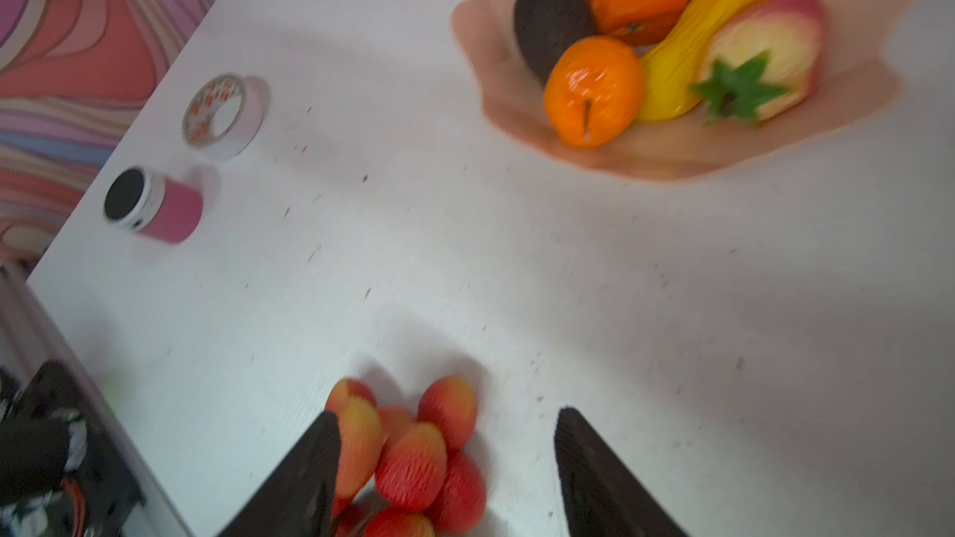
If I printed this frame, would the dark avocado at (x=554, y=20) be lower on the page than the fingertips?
no
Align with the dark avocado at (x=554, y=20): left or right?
right
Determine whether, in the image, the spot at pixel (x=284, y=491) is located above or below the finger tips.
below
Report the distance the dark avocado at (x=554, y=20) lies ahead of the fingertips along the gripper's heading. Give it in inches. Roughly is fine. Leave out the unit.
8
